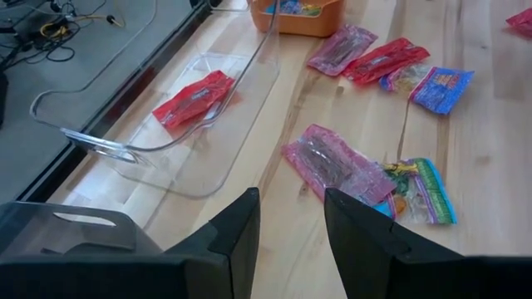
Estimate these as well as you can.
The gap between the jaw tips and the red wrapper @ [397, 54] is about 0.335 metres.
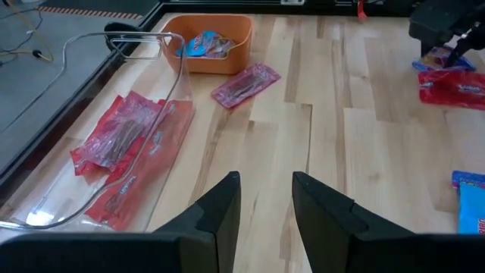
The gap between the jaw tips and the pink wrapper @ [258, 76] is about 0.324 metres.
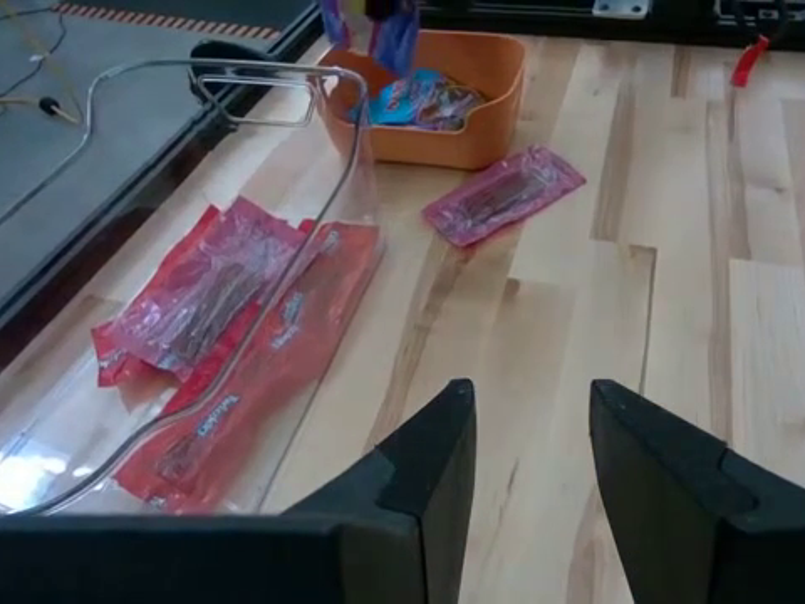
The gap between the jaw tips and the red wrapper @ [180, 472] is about 0.224 metres.
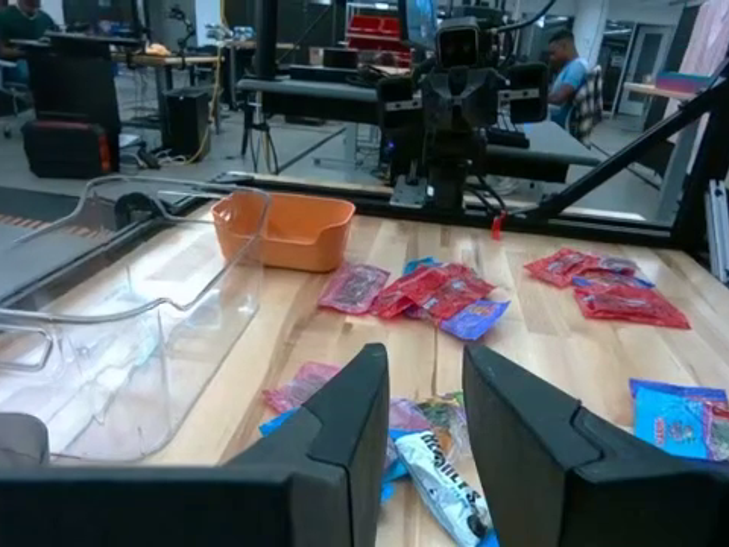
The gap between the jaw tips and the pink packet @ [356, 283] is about 0.421 metres.
